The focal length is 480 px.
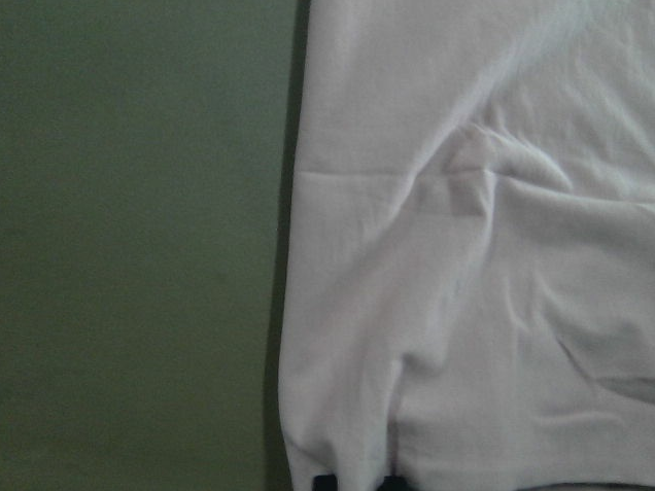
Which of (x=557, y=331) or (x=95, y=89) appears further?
(x=557, y=331)

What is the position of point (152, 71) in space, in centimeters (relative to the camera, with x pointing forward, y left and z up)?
(16.3, 5.9, 5.9)

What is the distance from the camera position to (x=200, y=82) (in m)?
0.17

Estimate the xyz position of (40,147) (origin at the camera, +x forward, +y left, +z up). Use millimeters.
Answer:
(154, 93, 32)

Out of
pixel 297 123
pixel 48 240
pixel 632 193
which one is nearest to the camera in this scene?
pixel 48 240

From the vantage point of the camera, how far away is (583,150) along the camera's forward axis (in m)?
0.20

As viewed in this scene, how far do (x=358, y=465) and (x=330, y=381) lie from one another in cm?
2.8

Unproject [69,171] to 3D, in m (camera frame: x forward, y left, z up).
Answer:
(0.156, 0.084, 0.024)

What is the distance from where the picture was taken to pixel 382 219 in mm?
174

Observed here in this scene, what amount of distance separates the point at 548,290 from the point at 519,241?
22 millimetres

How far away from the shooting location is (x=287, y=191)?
17.0 cm

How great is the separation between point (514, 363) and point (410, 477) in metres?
0.06

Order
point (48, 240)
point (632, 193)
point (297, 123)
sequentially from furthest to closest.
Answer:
point (632, 193) > point (297, 123) > point (48, 240)

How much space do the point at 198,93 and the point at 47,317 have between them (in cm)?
8.9

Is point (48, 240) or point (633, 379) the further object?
point (633, 379)

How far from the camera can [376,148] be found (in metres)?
0.18

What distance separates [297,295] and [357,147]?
0.06 meters

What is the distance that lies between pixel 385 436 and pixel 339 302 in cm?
4.7

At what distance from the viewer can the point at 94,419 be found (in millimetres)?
151

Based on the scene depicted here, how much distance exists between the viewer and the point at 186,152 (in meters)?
0.16

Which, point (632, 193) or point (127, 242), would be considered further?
point (632, 193)

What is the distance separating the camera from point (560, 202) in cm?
19.0

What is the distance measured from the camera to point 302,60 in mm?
175
